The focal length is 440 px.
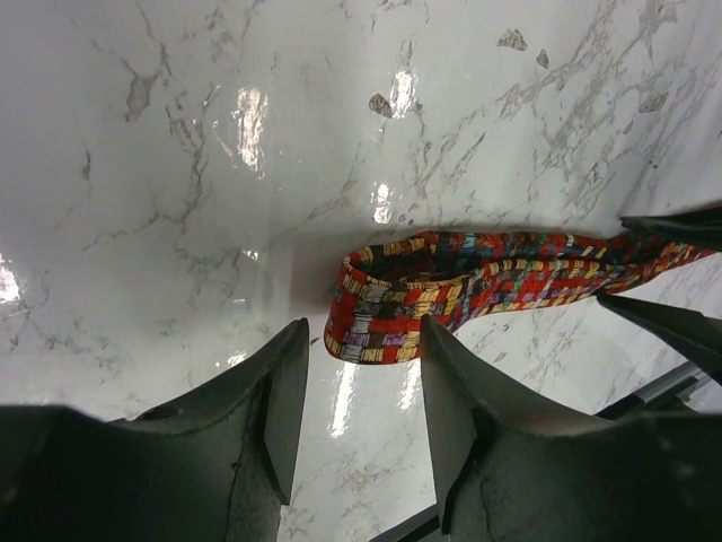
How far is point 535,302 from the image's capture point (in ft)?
0.793

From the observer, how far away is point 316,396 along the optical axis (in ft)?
0.648

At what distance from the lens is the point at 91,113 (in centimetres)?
10.3

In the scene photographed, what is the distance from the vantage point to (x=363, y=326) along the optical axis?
15.2cm

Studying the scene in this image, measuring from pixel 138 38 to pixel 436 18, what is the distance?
0.294ft

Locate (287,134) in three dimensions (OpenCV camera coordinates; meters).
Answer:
(-0.024, -0.041, 0.133)

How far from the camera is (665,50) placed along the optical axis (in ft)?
0.727

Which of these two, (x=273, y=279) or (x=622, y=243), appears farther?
(x=622, y=243)

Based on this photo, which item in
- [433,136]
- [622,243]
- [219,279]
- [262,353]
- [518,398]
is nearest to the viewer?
[518,398]

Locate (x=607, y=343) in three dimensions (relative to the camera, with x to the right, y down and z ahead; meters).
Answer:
(0.209, 0.062, 0.384)

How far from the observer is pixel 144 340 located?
0.454ft

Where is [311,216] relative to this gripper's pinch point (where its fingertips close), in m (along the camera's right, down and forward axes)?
(-0.017, -0.038, 0.002)

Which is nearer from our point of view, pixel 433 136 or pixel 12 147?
pixel 12 147

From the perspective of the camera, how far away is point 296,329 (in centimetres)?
12.9

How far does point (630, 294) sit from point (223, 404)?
0.367 m

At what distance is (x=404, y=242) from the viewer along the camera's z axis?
176 millimetres

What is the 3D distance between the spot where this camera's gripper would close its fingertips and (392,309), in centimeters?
1.2

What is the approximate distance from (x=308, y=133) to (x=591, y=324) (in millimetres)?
292

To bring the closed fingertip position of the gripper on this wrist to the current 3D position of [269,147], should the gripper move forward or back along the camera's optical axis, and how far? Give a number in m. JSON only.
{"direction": "back", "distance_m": 0.018}

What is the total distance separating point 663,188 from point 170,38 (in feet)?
1.030

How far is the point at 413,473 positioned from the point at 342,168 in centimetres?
22.2

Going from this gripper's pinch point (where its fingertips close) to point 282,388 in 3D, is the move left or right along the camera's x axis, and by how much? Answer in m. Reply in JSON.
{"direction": "left", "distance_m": 0.018}

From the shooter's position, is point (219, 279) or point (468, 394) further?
point (219, 279)

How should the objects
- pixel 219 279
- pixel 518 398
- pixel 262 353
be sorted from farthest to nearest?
pixel 219 279 → pixel 262 353 → pixel 518 398

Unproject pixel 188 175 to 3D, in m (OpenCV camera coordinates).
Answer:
(-0.050, -0.027, 0.122)

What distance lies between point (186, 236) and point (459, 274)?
4.12 inches

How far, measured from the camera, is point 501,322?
0.259 meters
